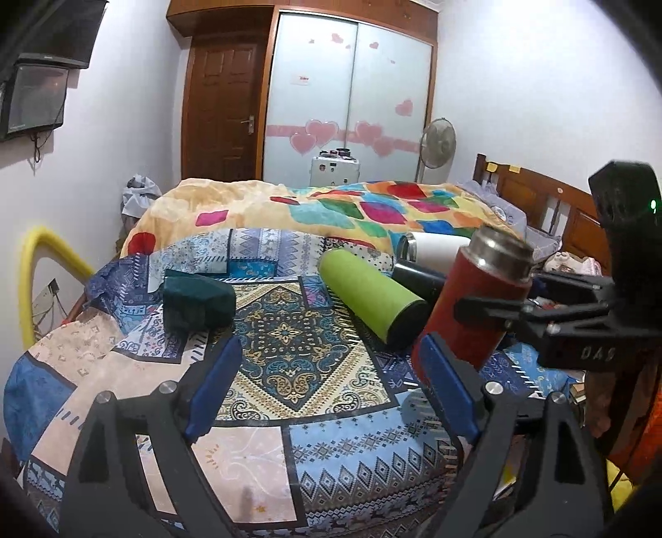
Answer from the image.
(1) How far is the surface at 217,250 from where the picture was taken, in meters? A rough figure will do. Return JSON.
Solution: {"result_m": 0.5}
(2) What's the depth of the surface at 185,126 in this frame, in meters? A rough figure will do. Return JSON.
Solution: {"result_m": 2.0}
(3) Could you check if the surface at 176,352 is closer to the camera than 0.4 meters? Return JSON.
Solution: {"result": true}
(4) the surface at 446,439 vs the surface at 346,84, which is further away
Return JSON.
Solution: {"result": "surface at 346,84"}
